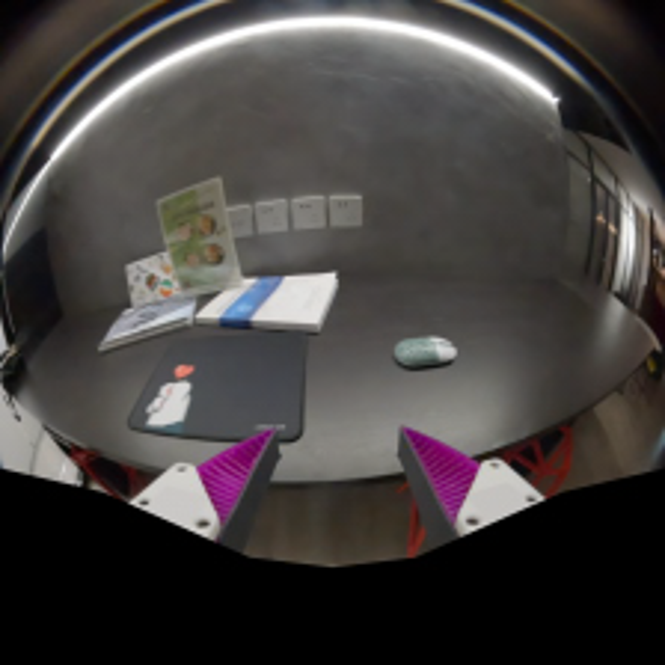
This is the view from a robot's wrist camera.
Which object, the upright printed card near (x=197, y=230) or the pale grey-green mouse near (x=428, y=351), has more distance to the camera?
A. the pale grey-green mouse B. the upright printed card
B.
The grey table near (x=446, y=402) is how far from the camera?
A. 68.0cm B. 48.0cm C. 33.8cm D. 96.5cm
C.
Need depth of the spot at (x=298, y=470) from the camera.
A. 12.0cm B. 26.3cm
B.
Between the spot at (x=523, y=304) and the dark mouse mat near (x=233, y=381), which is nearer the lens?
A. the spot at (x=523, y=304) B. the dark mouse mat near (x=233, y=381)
B.
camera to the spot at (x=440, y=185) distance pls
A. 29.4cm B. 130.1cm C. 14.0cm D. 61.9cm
D.
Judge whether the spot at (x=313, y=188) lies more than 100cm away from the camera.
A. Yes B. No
B.
